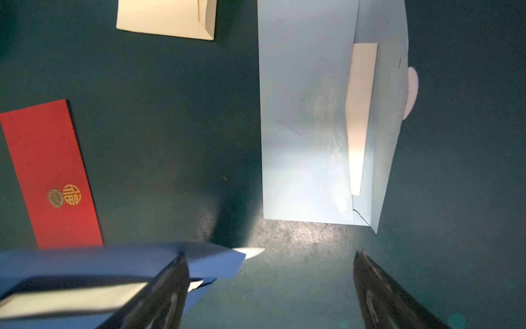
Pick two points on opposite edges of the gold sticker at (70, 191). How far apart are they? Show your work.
True size ≈ 2.6 cm
Edges: (68, 184), (75, 204)
Size in pixels = √((75 - 68)² + (204 - 184)²) = 21 px
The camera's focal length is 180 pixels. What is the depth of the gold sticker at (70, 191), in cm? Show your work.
Depth = focal length × true size / size in pixels = 180 × 2.6 / 21 = 22.3 cm
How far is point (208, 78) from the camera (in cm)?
19.4
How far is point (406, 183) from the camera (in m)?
0.177
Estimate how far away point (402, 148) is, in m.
0.174
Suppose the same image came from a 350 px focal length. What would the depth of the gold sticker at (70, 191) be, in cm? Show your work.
Depth = focal length × true size / size in pixels = 350 × 2.6 / 21 = 43.3 cm
